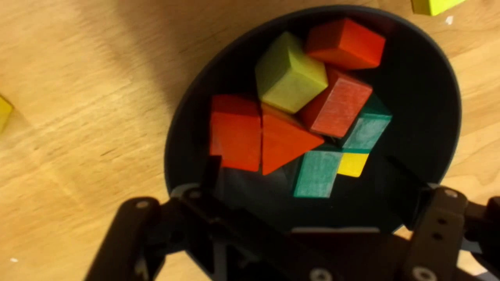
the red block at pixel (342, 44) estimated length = 39 mm
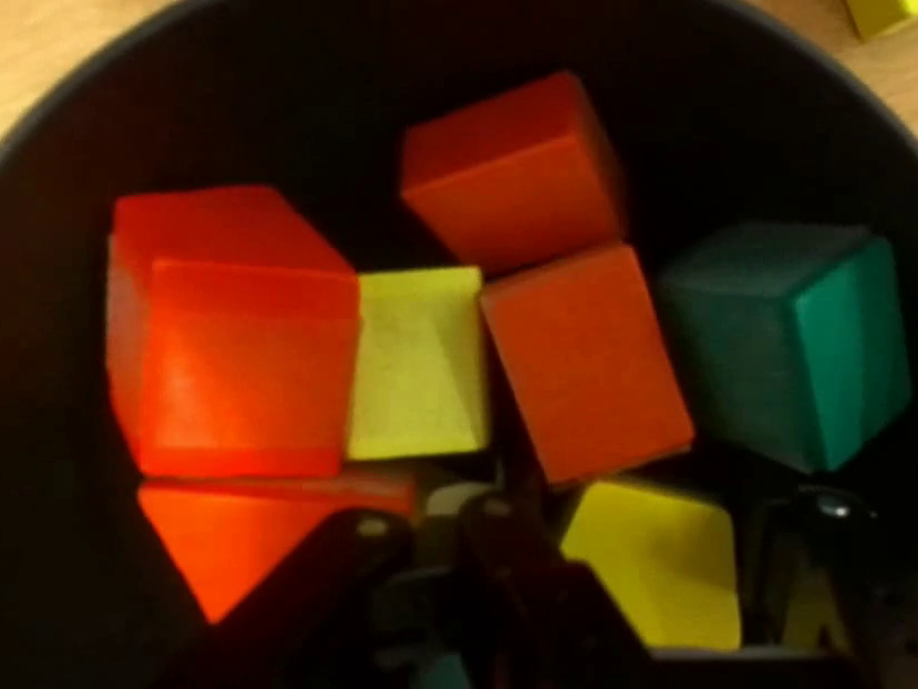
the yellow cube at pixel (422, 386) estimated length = 33 mm
